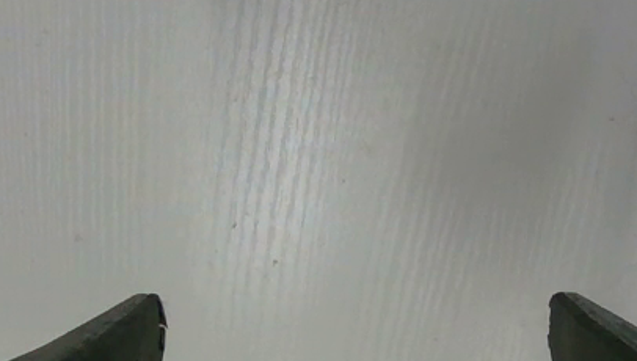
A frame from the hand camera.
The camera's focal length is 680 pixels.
1. Is the surface at (477, 322) less than 390 mm out from the lens?
a) No
b) Yes
b) Yes
2. Is the surface at (0, 14) less than 400 mm out from the lens?
a) Yes
b) No
a) Yes
3. Is the surface at (121, 40) less than 100 mm out from the lens?
a) Yes
b) No
b) No
4. Is the surface at (83, 113) less than 100 mm out from the lens?
a) Yes
b) No
b) No
5. Is the surface at (468, 196) less than 500 mm out from the lens?
a) Yes
b) No
a) Yes
